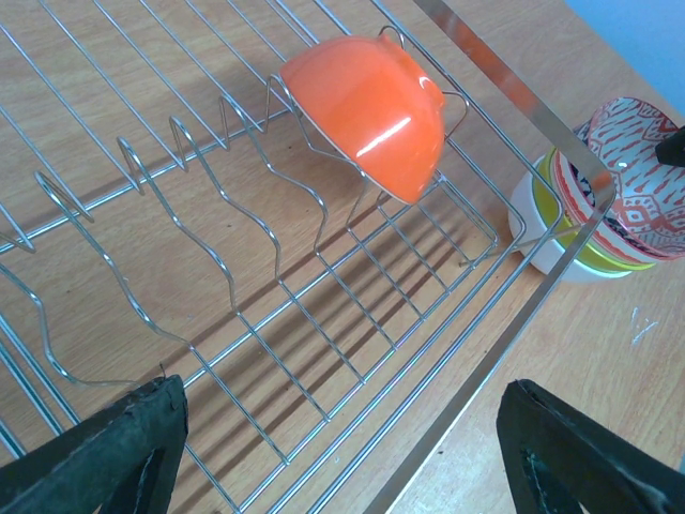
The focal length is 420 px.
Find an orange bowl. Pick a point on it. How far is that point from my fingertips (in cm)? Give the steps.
Where the fingertips would meet: at (341, 402), depth ≈ 9.5 cm
Orange bowl: at (358, 86), depth ≈ 21.4 cm
Ahead = object depth − fingertip depth = 21.4 − 9.5 = 11.9 cm
Right of the fingertips ≈ 0.9 cm
Down from the fingertips ≈ -12.0 cm
Straight-line distance = √(ahead² + right² + down²) = √(11.9² + 0.9² + (-12.0)²) = 16.9 cm
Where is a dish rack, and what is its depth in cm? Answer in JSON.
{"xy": [431, 268], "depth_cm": 31.8}
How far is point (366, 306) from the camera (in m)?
0.287
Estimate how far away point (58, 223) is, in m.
0.242
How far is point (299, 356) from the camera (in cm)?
25.8
